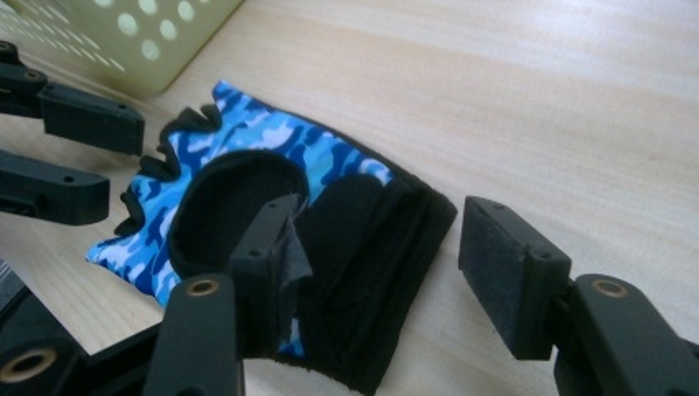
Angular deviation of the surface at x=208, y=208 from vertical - 72°
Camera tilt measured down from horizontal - 60°
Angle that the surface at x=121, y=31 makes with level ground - 87°
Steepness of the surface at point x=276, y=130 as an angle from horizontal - 4°
